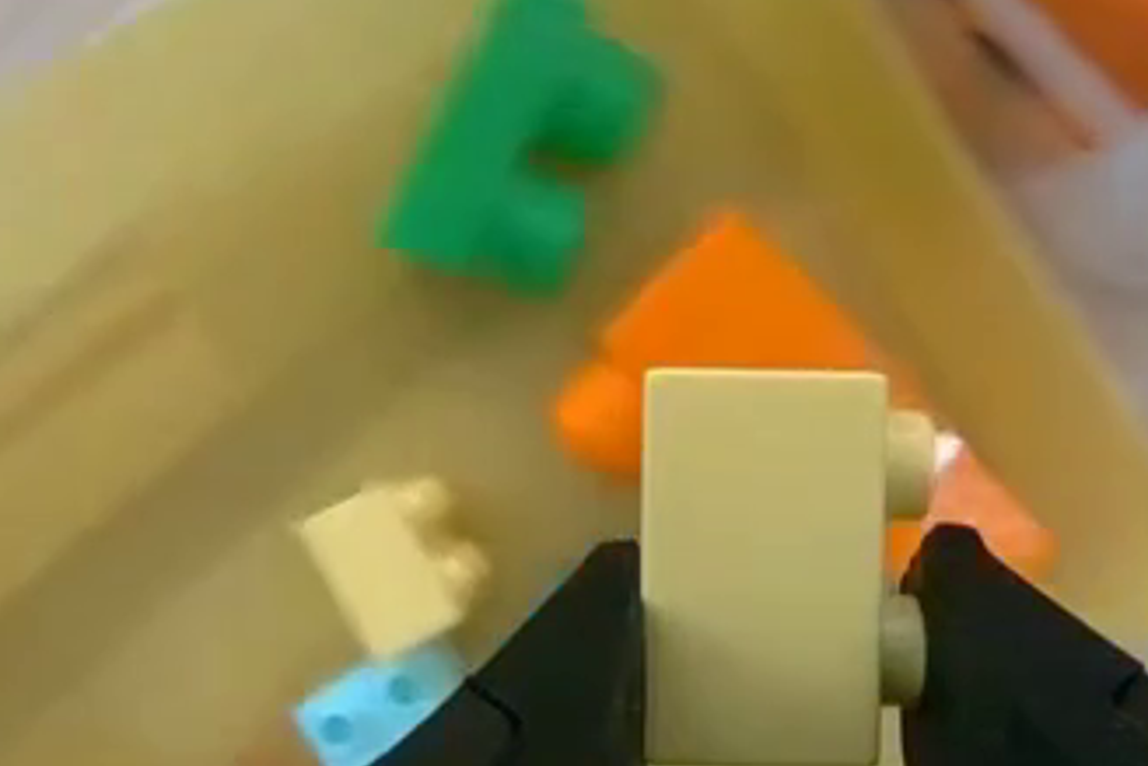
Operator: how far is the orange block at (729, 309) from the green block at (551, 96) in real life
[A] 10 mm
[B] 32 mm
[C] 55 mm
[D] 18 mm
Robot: C
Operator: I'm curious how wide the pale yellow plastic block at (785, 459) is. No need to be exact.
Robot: 19 mm
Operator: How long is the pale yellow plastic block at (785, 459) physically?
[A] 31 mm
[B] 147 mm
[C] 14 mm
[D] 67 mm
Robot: A
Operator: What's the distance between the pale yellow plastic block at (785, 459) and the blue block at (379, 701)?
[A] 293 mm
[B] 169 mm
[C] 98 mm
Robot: B
